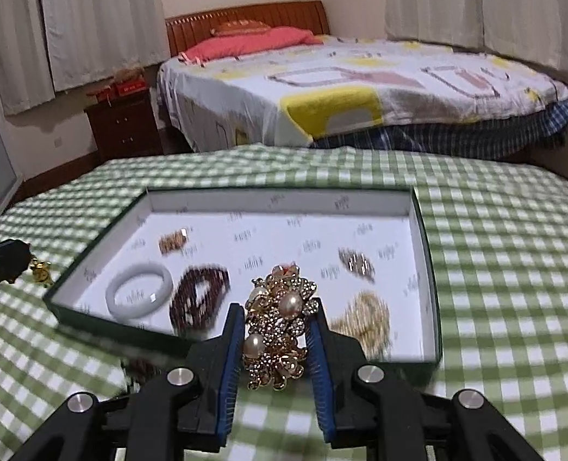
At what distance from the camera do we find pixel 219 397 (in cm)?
7.0

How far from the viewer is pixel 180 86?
58.29 inches

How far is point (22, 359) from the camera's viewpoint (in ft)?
0.734

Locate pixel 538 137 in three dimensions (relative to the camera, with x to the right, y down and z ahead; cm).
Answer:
(100.2, -36.2, 98.2)

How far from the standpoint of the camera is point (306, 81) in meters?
0.724

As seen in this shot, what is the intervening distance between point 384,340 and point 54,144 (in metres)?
2.707

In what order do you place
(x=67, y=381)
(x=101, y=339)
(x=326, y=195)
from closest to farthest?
(x=67, y=381), (x=101, y=339), (x=326, y=195)

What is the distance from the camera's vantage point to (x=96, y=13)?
1.695 m

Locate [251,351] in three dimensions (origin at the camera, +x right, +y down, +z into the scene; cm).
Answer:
(-1.1, 4.0, 10.4)

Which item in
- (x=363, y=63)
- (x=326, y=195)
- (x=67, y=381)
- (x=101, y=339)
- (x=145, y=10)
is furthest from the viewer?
(x=145, y=10)

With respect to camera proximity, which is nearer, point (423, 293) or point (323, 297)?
point (423, 293)

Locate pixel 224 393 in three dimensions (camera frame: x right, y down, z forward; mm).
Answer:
(-14, 39, 71)

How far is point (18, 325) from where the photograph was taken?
0.857ft

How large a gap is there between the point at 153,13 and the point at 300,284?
2.533m

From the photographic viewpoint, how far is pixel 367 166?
1.665 ft

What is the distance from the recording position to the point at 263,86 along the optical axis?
721mm

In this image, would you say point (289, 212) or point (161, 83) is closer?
point (289, 212)

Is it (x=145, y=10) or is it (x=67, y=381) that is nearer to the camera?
(x=67, y=381)

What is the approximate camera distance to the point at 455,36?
1.401m

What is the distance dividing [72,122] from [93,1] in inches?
37.03

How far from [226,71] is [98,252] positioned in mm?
1038

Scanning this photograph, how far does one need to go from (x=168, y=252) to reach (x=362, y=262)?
19.9cm

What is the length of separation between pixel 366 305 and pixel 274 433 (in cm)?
11.3
